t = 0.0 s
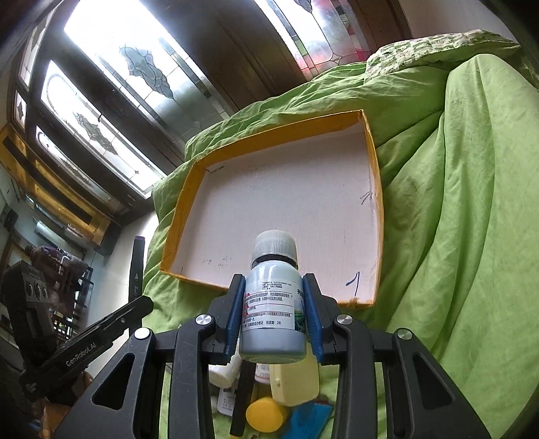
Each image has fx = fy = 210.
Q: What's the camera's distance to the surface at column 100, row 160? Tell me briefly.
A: 129.3 cm.
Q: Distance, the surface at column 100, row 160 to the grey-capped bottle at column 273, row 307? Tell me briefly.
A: 203.4 cm or so.
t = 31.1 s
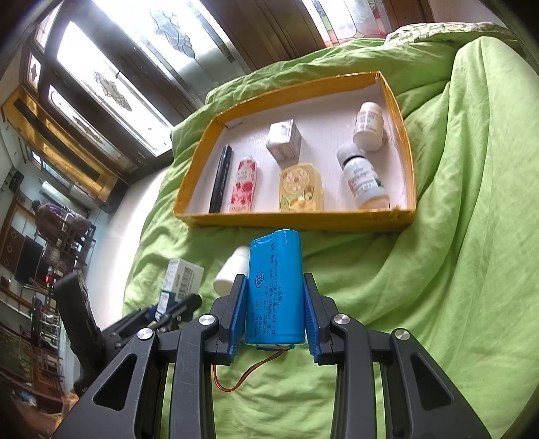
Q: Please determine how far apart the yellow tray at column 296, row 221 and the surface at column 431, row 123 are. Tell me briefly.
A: Around 20.6 cm, point to point.
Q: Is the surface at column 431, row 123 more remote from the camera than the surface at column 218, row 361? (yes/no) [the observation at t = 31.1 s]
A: yes
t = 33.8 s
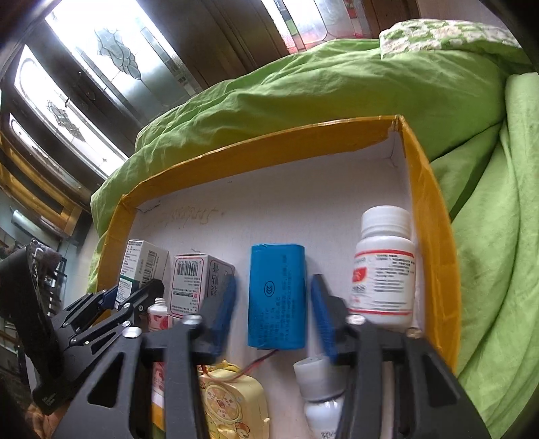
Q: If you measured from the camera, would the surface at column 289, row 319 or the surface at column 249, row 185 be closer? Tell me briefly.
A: The surface at column 289, row 319 is the nearer one.
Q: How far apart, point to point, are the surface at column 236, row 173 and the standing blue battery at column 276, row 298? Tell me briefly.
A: That's roughly 11.7 cm.
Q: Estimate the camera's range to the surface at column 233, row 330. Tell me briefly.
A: Approximately 13.6 cm.
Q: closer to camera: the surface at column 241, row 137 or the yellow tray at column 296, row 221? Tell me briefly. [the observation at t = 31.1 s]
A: The yellow tray at column 296, row 221 is nearer.
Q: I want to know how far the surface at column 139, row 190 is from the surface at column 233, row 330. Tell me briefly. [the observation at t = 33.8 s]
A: The distance is about 19.1 cm.
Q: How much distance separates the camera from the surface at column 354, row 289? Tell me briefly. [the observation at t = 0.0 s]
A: It's about 18.5 cm away.
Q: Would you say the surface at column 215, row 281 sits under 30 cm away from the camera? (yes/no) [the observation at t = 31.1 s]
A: yes
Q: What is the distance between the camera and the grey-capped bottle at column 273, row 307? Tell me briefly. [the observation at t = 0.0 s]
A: Approximately 9.0 cm.
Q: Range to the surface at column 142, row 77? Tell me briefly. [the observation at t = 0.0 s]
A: It's about 76.1 cm away.
